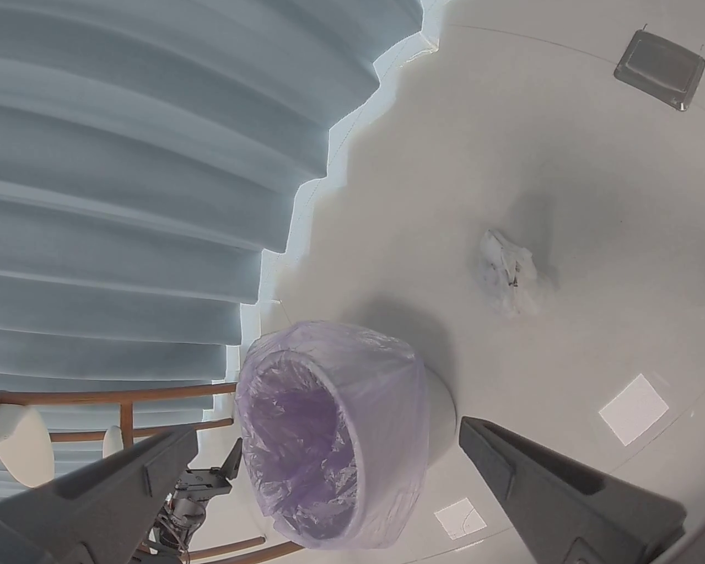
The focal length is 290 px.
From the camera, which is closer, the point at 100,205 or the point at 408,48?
the point at 100,205

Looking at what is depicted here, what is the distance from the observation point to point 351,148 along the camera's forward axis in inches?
24.02

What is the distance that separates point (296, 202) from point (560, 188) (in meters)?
0.612

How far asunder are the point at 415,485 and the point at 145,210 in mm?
617

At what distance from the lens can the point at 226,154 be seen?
0.545m

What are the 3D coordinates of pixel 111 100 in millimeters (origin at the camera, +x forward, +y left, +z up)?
(331, 399, 311)

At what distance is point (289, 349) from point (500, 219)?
1.089ft

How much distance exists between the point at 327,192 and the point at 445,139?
303mm

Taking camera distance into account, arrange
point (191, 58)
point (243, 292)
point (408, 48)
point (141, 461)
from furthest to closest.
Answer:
point (243, 292) → point (408, 48) → point (191, 58) → point (141, 461)

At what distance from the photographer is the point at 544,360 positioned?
320 mm

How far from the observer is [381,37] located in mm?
483

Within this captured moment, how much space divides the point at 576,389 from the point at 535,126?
0.354m

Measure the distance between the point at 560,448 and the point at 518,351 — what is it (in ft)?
0.458

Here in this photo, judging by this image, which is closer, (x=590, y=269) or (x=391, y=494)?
(x=391, y=494)

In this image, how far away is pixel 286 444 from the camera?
0.339 metres

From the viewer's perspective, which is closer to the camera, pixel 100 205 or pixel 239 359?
pixel 100 205

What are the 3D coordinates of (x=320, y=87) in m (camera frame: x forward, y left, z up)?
(0.521, 0.061, 0.402)

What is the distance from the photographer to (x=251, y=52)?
414 millimetres

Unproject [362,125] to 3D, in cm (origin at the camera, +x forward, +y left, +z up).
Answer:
(58.9, -2.6, 34.6)

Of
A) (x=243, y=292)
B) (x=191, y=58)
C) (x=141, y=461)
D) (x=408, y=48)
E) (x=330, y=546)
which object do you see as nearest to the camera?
(x=141, y=461)

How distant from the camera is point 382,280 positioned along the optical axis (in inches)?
20.43

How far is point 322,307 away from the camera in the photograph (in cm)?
62.6

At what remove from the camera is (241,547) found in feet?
2.070
